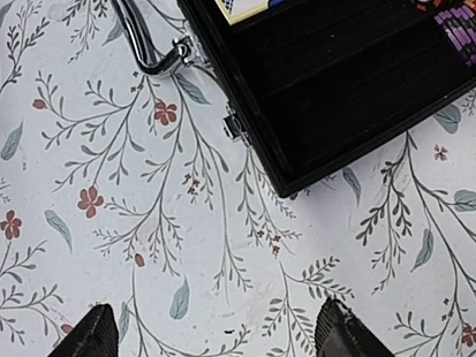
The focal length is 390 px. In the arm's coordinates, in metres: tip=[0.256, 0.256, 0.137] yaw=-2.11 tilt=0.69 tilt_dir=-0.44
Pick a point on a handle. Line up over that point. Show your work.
Handle: at (155, 63)
Going straight down, the gripper lands at: (235, 265)
Error right in the image ≈ -0.044 m
Error up in the image ≈ 0.120 m
Image right, in the arm's axes = (cos(yaw), sin(yaw)) = (cos(-2.11), sin(-2.11)) = (-0.513, -0.858)
Image up, in the arm's axes = (-sin(yaw), cos(yaw)) = (0.858, -0.513)
Move = error right × image right + error up × image up = -0.044 × (-0.513, -0.858) + 0.120 × (0.858, -0.513) = (0.126, -0.024) m
Goal = tip + move = (0.256, 0.256) + (0.126, -0.024) = (0.382, 0.232) m
Length of the move = √(0.126² + (-0.024)²) = 0.128 m
Lined up before moving (within 0.02 m)? 0.128 ≥ 0.02, so no
